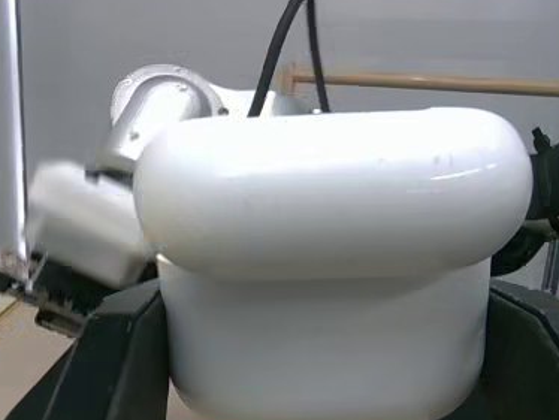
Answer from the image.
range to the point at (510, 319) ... 85 mm
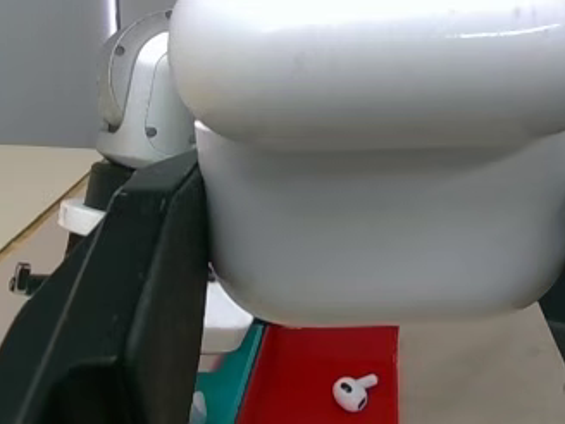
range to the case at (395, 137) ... 78 mm
